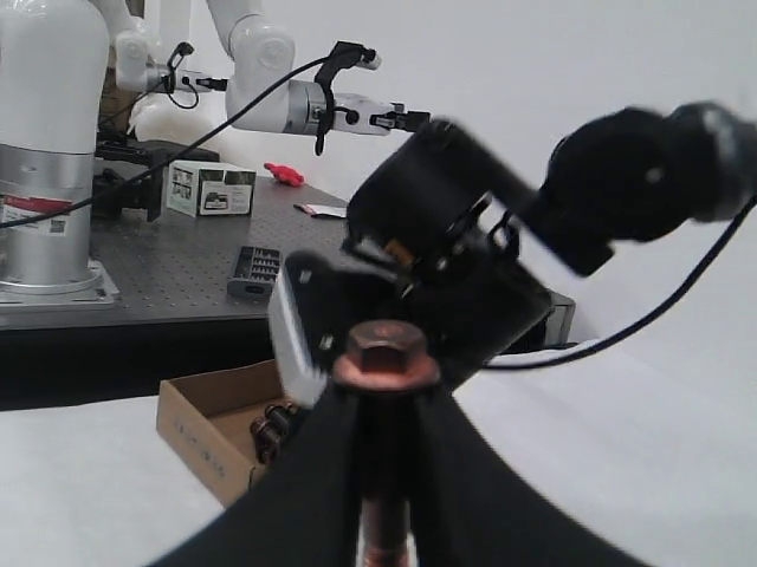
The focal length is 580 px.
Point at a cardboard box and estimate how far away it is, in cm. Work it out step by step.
Pixel: (201, 188)
Endpoints: (208, 215), (211, 163)
Apparent size = √((211 - 208)² + (215 - 163)²) = 52 px
Physical size ≈ 9.9 cm
Depth = focal length · physical size / apparent size = 580 · 9.9 / 52 = 110.4 cm
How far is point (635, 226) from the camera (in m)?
0.26
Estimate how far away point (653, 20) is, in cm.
88.4
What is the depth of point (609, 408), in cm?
73.1
